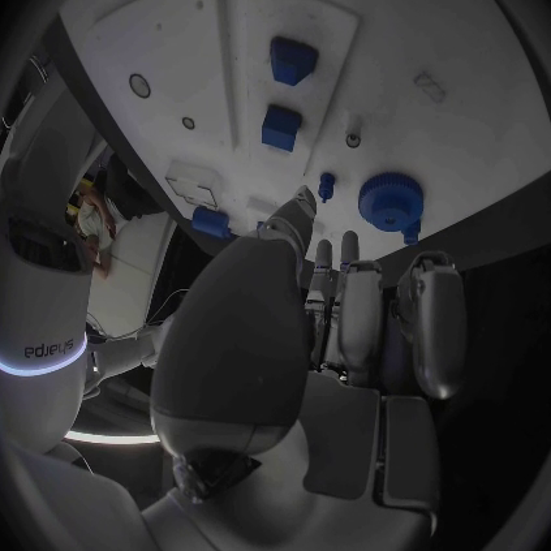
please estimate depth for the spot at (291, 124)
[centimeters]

9.4 cm or so.

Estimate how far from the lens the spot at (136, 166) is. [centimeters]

About 23.1 cm.

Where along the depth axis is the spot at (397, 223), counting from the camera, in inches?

5.4 in, roughly.

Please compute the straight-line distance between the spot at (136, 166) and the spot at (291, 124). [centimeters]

The distance is about 29.4 cm.

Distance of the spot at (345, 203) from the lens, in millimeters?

174 mm from the camera.

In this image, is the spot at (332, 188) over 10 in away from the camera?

No

